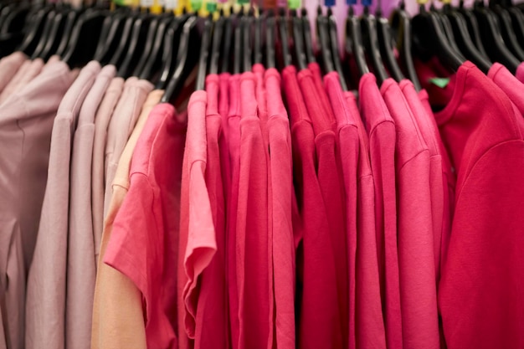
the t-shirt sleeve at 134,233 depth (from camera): 0.696 m
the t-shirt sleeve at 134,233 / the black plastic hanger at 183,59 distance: 0.385 m
